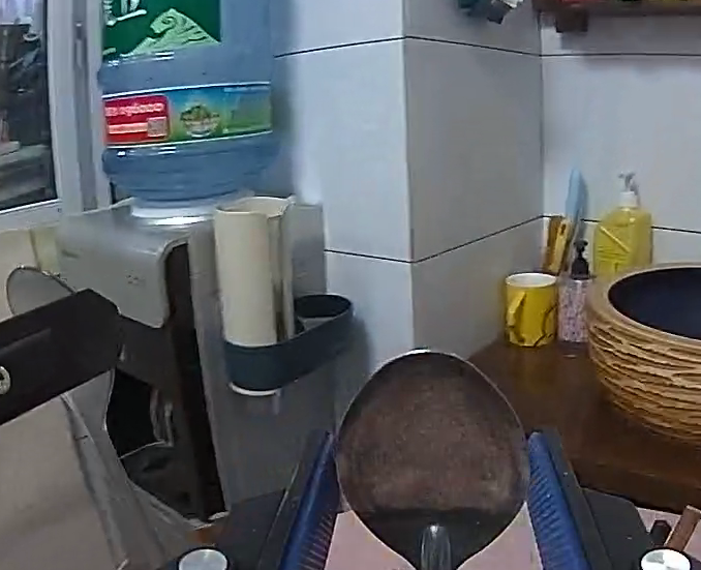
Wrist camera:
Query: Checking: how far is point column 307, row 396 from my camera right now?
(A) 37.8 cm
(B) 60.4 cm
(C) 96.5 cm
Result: (C) 96.5 cm
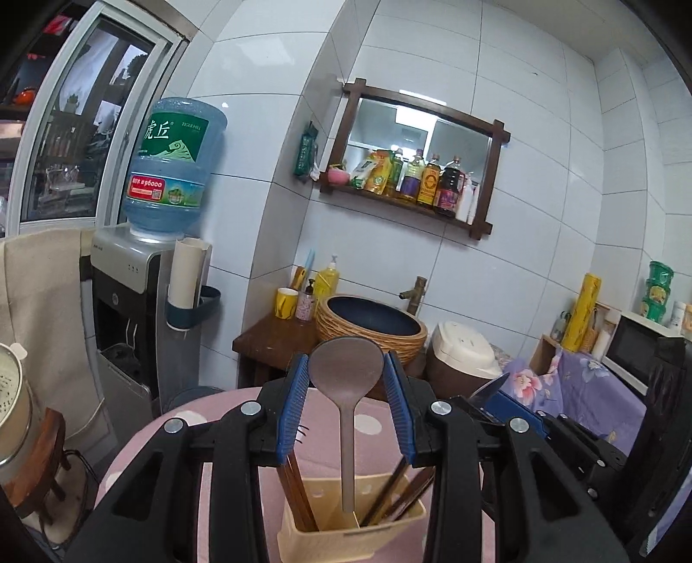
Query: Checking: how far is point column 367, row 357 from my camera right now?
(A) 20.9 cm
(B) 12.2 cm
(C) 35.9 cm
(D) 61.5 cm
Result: (B) 12.2 cm
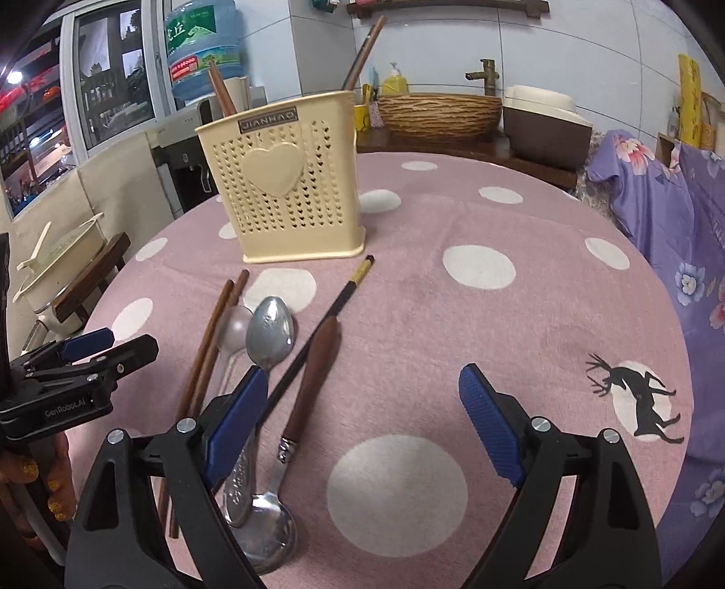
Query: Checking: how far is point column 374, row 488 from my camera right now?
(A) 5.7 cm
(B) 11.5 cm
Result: (B) 11.5 cm
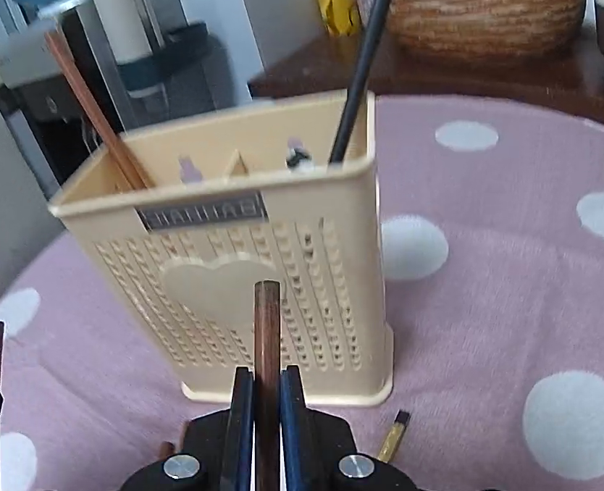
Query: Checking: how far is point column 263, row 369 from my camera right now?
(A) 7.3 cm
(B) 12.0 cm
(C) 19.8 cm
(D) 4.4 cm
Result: (B) 12.0 cm
